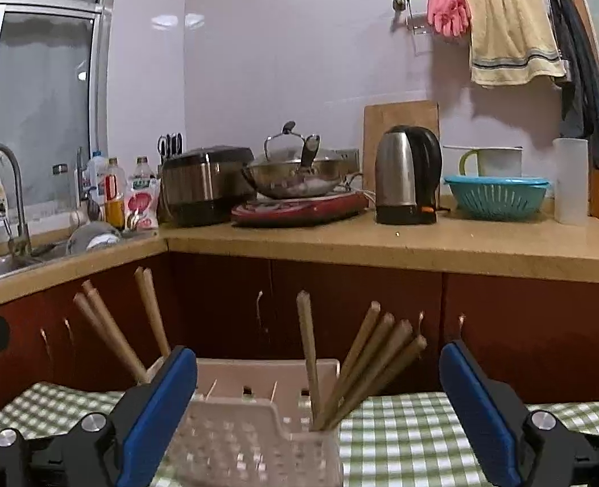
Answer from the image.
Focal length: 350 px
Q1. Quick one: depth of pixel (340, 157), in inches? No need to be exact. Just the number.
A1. 36

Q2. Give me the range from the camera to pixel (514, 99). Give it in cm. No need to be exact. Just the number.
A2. 86

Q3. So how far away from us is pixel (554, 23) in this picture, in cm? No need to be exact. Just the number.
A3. 67

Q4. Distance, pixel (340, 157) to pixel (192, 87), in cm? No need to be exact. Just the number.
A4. 108

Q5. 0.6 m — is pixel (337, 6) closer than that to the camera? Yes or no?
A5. no

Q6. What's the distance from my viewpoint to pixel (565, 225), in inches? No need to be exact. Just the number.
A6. 26

